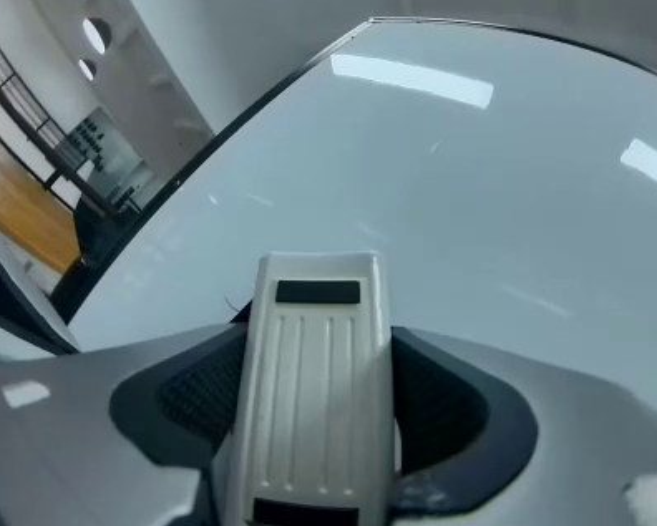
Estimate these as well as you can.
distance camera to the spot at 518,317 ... 10.3cm.
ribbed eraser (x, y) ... 314,423
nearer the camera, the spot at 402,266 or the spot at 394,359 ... The spot at 394,359.
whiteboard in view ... Yes.
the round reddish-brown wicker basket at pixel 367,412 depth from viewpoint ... Not visible.
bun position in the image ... Can't see any bun.
